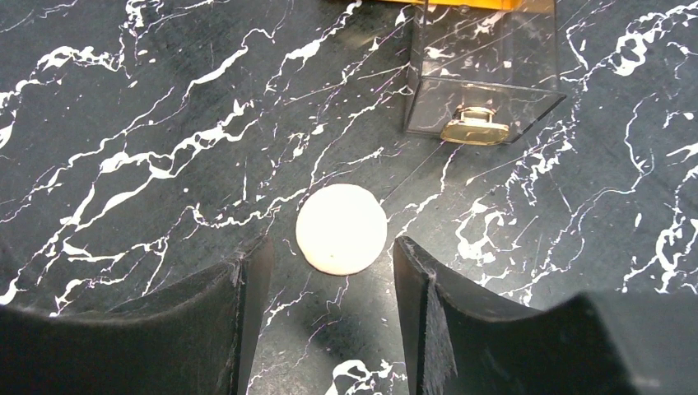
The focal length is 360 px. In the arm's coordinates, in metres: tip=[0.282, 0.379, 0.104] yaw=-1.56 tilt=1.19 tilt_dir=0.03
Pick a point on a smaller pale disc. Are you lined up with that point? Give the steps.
Smaller pale disc: at (342, 228)
Spot straight below the gripper: (339, 267)
Gap right in the picture ≈ 0.002 m
Gap up in the picture ≈ 0.024 m
Picture right, in the arm's axes = (cos(yaw), sin(yaw)) = (cos(-1.56), sin(-1.56)) = (0.011, -1.000)
Picture up, in the arm's axes = (-sin(yaw), cos(yaw)) = (1.000, 0.011)
Move = gap right × picture right + gap up × picture up = 0.002 × (0.011, -1.000) + 0.024 × (1.000, 0.011) = (0.024, -0.002) m
New position = tip + move = (0.282, 0.379) + (0.024, -0.002) = (0.306, 0.377) m
Distance to move = √(0.024² + (-0.002)²) = 0.024 m
Lined up (within 0.02 m)? 0.024 ≥ 0.02, so no
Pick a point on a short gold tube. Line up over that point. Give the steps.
Short gold tube: at (472, 127)
Spot straight below the gripper: (339, 267)
Gap right in the picture ≈ 0.080 m
Gap up in the picture ≈ 0.075 m
Picture right, in the arm's axes = (cos(yaw), sin(yaw)) = (cos(-1.56), sin(-1.56)) = (0.011, -1.000)
Picture up, in the arm's axes = (-sin(yaw), cos(yaw)) = (1.000, 0.011)
Move = gap right × picture right + gap up × picture up = 0.080 × (0.011, -1.000) + 0.075 × (1.000, 0.011) = (0.076, -0.079) m
New position = tip + move = (0.282, 0.379) + (0.076, -0.079) = (0.358, 0.300) m
Distance to move = √(0.076² + (-0.079)²) = 0.110 m
Lined up already (within 0.02 m)? 0.110 ≥ 0.02, so no
